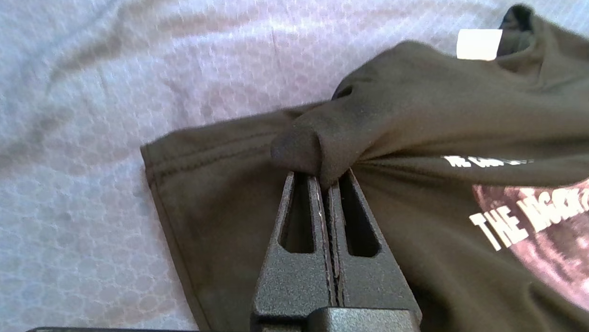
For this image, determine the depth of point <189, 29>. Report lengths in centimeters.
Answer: 17 cm from the camera.
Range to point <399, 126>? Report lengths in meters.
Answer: About 0.14 m.
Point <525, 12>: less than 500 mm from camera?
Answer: Yes.
